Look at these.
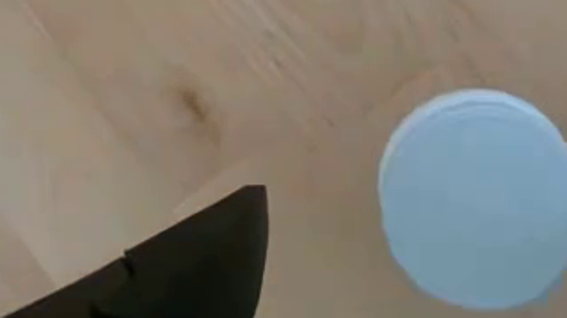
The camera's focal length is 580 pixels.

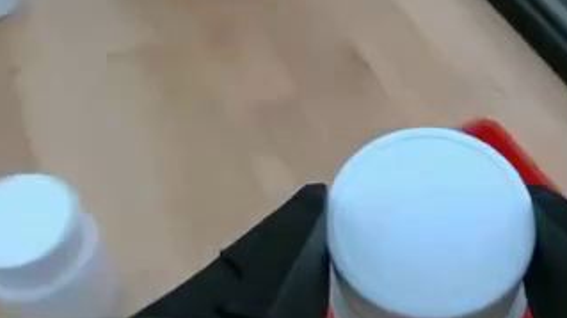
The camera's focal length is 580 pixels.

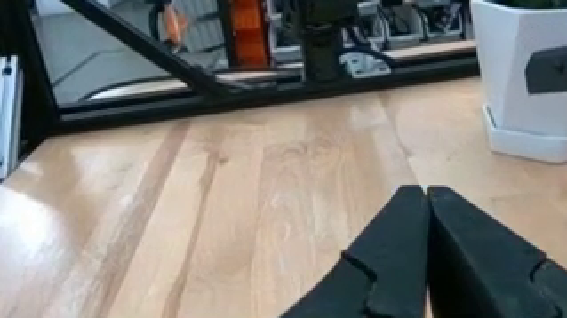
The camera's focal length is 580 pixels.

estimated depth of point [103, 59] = 375 cm
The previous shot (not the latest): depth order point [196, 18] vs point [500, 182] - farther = Point [196, 18]
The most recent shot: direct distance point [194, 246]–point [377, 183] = 16 cm
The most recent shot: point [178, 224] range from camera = 51 cm
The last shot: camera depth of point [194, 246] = 47 cm
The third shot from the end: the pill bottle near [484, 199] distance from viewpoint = 9 cm
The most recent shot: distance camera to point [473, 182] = 48 cm
